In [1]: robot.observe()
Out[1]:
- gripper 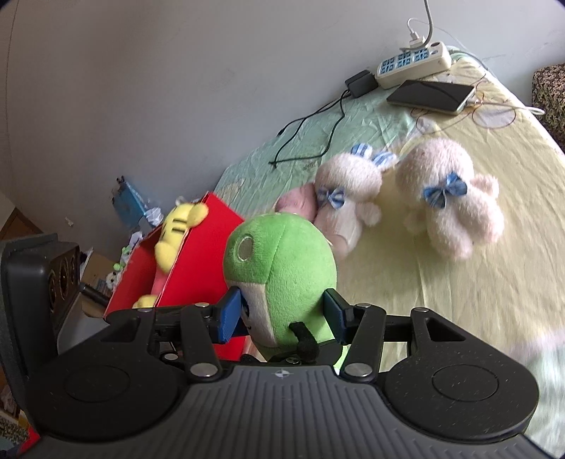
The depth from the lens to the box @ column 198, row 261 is 30.1 cm.
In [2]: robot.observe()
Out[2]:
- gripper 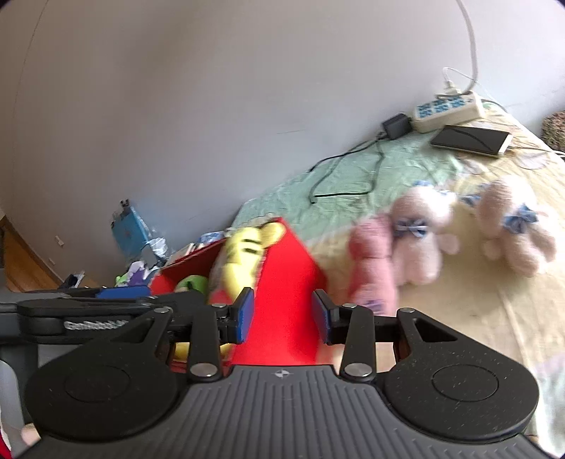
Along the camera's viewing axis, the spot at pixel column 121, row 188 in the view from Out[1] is 99.7 cm out.
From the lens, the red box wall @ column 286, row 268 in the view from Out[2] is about 29.5 cm away.
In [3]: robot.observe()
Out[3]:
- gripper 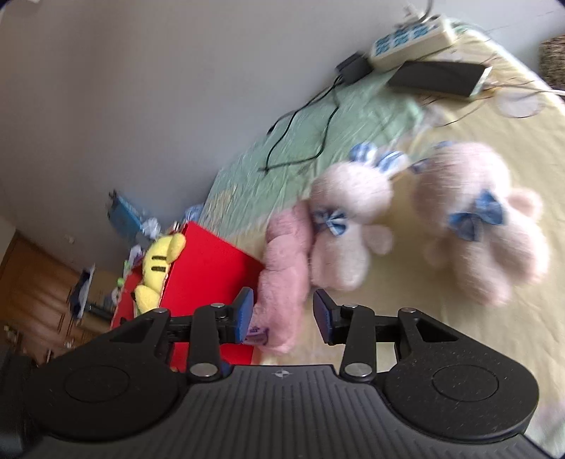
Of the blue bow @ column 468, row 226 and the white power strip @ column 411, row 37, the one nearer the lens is the blue bow.
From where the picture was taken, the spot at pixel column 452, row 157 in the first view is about 19.2 cm away.
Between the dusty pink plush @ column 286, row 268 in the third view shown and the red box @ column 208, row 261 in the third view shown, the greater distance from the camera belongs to the red box.
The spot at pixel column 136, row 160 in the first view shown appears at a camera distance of 88.9 cm.
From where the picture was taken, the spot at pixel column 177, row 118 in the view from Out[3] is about 63.9 cm away.
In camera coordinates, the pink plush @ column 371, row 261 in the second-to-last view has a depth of 25.2 cm.
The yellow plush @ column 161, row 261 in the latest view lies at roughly 25.9 cm from the camera.
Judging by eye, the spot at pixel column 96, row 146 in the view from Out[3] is 73.8 cm from the camera.
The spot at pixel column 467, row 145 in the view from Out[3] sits 14.2 cm from the camera.
